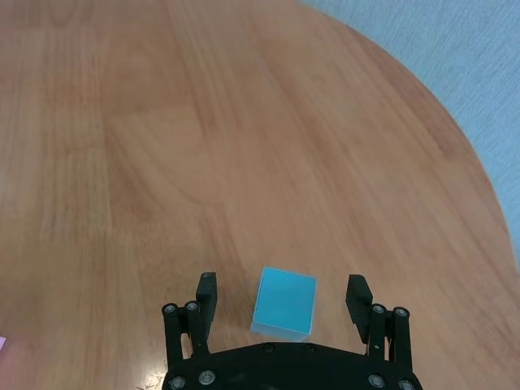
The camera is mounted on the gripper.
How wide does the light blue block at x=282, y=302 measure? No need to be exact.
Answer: It measures about 3 centimetres.
